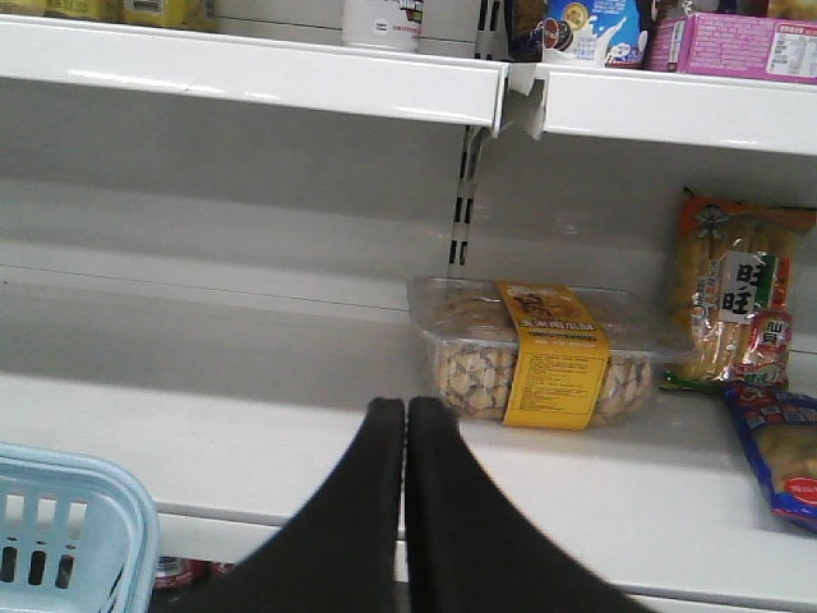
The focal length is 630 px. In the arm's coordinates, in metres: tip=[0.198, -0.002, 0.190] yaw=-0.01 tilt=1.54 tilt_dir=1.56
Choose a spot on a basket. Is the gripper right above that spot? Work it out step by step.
Basket: at (64, 524)
Where the gripper would land: below the image
Offset right in the image: about -0.180 m
Offset up in the image: about 0.198 m
Image right, in the arm's axes = (cos(yaw), sin(yaw)) = (cos(-0.01), sin(-0.01)) = (1.000, -0.010)
Image up, in the arm's axes = (-sin(yaw), cos(yaw)) = (0.010, 1.000)
Move = offset right * image right + offset up * image up = -0.180 * (1.000, -0.010) + 0.198 * (0.010, 1.000) = (-0.178, 0.200) m
Goal = tip + move = (0.198, -0.002) + (-0.178, 0.200) = (0.020, 0.198) m
Distance to move = sqrt((-0.178)^2 + 0.200^2) = 0.268 m
Lined up (within 0.02 m)? 0.268 >= 0.02, so no
